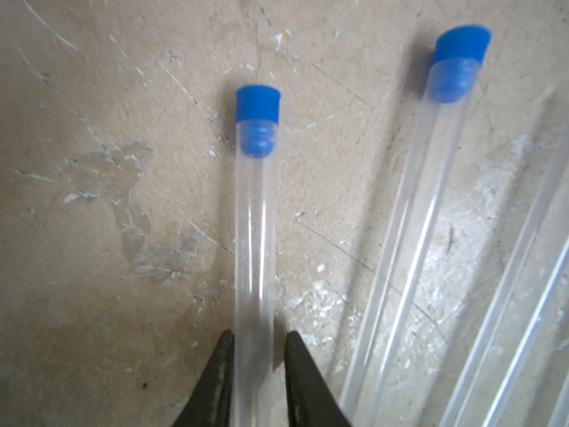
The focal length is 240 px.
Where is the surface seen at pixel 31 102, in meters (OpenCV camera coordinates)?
(-0.095, -0.039, 0.080)

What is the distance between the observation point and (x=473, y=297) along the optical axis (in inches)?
4.39

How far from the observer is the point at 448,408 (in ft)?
0.371

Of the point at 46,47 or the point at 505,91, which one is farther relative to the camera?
the point at 505,91

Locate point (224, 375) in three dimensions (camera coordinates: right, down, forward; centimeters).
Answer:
(-1.9, 4.7, 7.4)

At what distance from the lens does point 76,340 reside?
8.7 cm

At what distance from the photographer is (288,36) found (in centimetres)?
9.3

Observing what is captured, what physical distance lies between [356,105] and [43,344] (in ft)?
0.499

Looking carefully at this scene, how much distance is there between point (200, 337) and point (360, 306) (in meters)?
0.067

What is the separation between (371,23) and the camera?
0.320ft

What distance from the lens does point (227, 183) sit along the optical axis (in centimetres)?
9.3

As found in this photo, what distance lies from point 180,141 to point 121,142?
2.2 cm

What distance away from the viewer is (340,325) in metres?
0.103

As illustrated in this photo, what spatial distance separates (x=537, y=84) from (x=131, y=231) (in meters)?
0.175

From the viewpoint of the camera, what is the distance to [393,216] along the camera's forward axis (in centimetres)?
10.4
